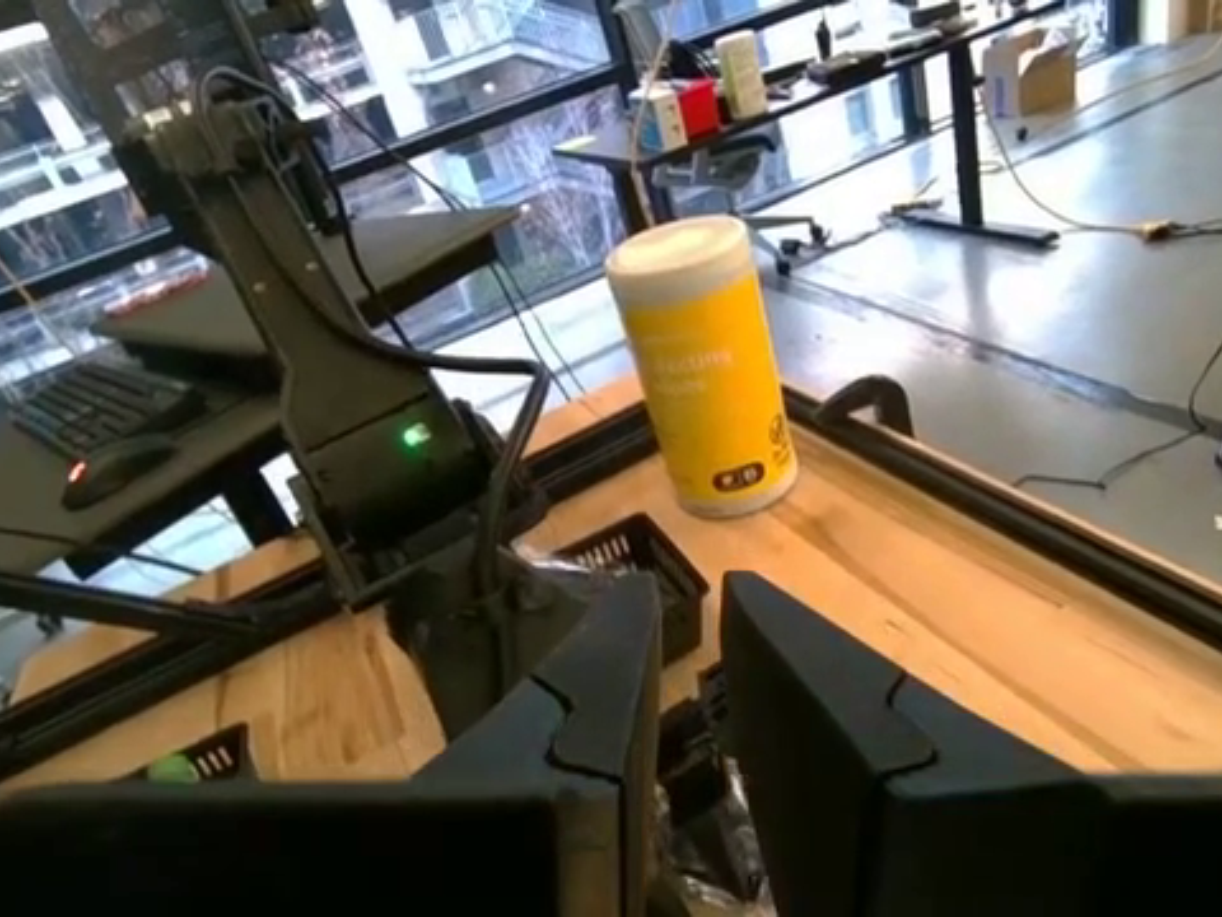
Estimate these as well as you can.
<question>Does the yellow canister measure wider than 13 cm?</question>
<answer>nope</answer>
<question>Where is the yellow canister vertically in the frame compared to the black basket seen at (632, 546), up or down?</question>
<answer>up</answer>
